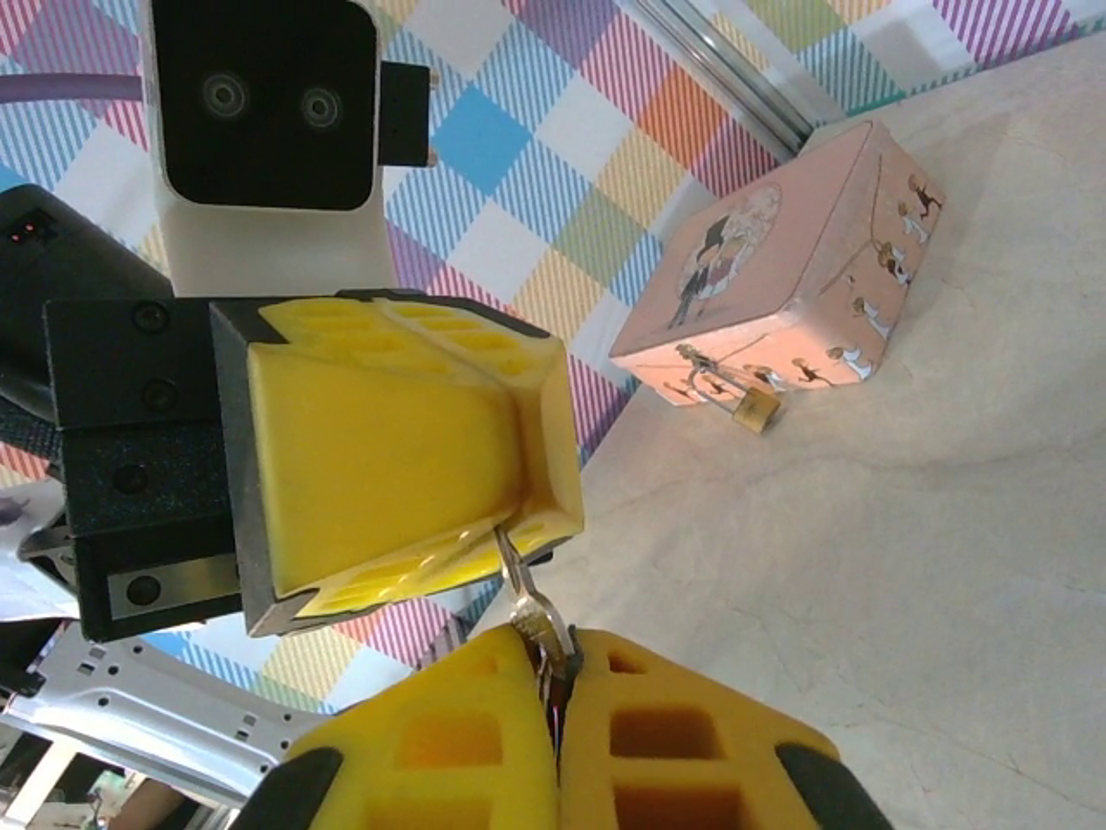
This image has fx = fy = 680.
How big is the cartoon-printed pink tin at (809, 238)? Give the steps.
True size ~ 24.2 cm
Edges: (720, 402), (874, 121)
Apparent size = sqrt((874 - 720)**2 + (402 - 121)**2) = 320 px
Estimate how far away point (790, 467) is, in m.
0.48
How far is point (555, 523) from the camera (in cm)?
8.9
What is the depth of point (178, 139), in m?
0.13
